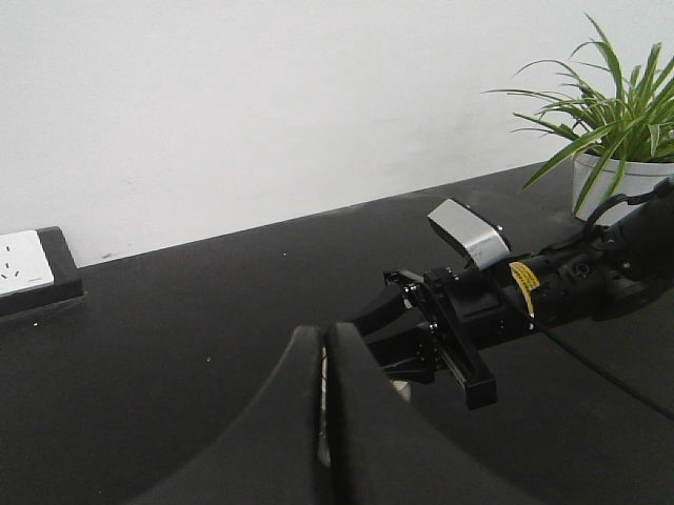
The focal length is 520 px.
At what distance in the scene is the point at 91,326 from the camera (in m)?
0.614

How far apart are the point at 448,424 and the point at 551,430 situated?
93mm

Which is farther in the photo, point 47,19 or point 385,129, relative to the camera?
point 385,129

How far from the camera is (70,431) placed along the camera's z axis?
0.457 metres

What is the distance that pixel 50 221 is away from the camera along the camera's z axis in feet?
2.370

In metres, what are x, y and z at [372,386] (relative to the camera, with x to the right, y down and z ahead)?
(0.008, 0.026, 0.088)

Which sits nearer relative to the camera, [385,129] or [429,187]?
[385,129]

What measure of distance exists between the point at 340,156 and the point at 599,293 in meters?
0.679

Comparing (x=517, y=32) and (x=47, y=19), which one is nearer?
(x=47, y=19)

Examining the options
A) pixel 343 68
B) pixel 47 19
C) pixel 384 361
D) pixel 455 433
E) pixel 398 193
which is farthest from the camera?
pixel 398 193

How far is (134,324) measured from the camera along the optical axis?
0.622 m

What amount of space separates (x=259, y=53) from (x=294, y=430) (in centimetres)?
81.7

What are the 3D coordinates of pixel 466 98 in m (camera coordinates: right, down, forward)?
(0.320, -0.304, 1.178)

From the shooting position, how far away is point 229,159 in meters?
0.856

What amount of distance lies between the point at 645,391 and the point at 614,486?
0.154m

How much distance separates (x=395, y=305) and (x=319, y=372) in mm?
301

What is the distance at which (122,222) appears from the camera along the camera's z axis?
2.571 feet

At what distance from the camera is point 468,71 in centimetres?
114.7

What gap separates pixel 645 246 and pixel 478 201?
0.769 meters

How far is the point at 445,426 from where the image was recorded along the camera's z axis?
0.475 metres

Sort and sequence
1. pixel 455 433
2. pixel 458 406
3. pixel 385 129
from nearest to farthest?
pixel 455 433 < pixel 458 406 < pixel 385 129

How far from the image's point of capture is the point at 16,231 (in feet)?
2.303

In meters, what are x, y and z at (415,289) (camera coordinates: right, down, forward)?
(0.067, 0.042, 0.383)
